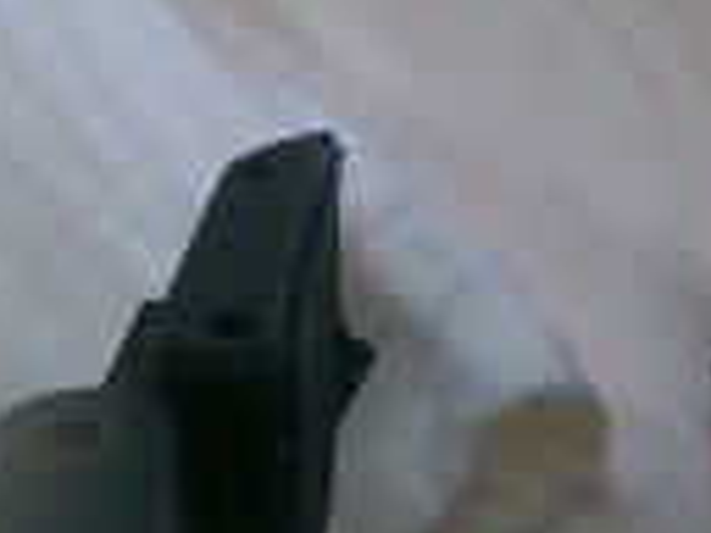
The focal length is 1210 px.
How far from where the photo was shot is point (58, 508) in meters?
0.066

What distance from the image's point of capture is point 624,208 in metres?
0.123

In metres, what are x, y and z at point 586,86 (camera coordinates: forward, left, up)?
(0.130, -0.025, 0.020)

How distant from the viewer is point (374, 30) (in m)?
0.139

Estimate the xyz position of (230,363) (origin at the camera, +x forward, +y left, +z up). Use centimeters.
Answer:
(7.3, 0.7, -0.6)

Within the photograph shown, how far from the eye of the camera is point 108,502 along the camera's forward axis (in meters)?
0.066

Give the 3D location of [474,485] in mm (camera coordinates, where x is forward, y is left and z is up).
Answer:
(105, -10, -19)

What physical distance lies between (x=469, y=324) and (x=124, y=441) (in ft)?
0.105

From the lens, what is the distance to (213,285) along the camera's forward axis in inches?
3.09

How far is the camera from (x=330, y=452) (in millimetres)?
89

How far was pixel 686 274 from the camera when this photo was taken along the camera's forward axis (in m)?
0.119

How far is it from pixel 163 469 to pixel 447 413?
1.21 inches

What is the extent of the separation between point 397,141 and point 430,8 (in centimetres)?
1.8

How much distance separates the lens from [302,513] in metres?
0.078

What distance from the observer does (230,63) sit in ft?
0.419

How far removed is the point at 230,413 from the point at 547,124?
67 millimetres
